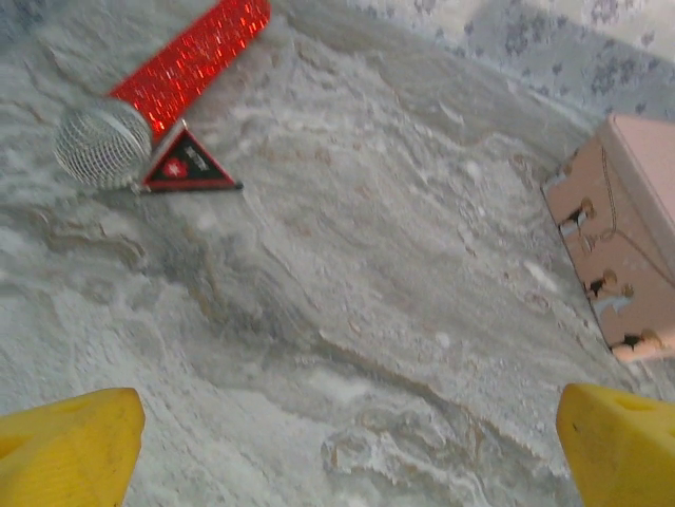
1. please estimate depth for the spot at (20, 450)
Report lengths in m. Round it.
0.07 m
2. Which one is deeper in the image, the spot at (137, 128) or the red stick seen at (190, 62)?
the red stick seen at (190, 62)
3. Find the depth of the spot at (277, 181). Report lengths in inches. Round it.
12 in
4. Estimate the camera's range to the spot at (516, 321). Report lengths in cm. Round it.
31 cm
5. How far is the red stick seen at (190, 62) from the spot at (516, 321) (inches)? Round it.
12 in
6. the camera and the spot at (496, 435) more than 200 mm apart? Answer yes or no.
yes
